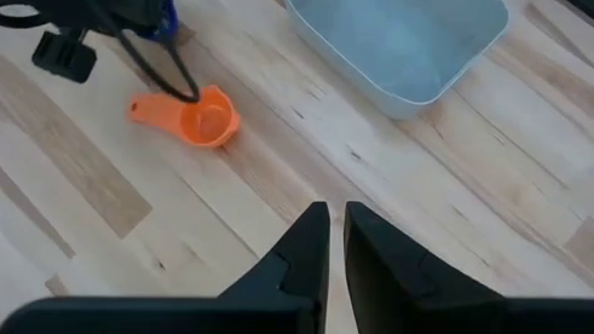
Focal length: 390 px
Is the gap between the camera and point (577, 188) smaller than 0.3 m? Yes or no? no
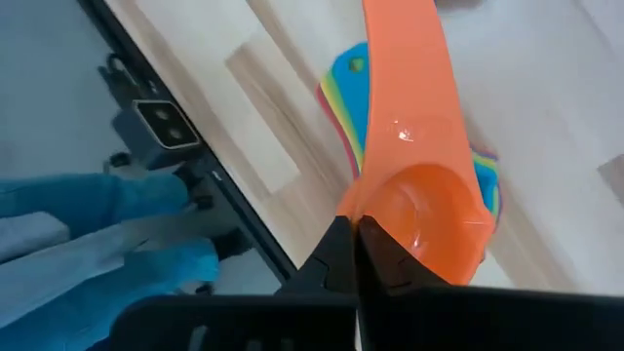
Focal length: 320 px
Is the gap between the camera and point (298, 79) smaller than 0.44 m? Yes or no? yes
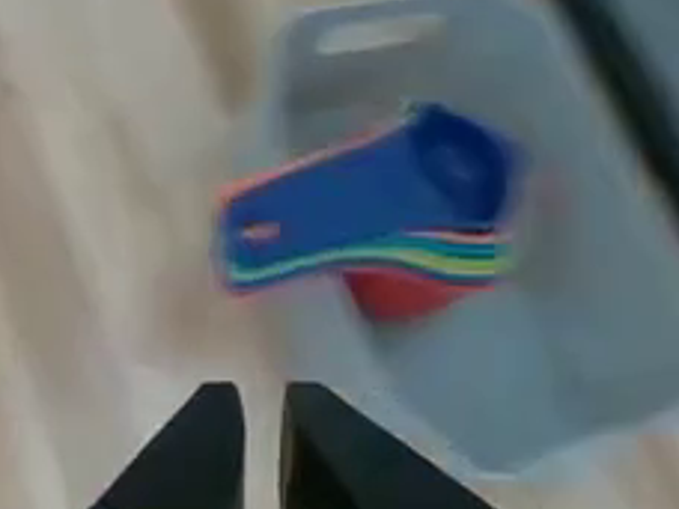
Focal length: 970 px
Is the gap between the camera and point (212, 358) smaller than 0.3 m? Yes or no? no
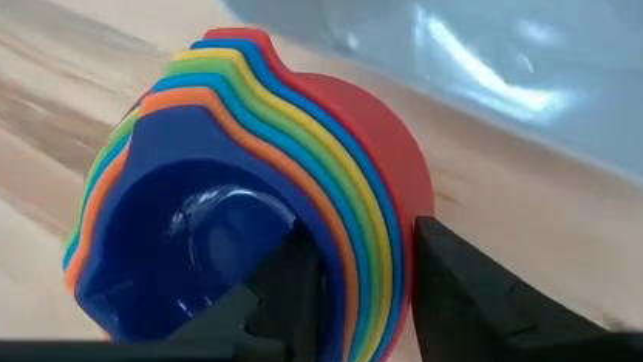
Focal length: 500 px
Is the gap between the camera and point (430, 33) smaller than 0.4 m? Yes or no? yes
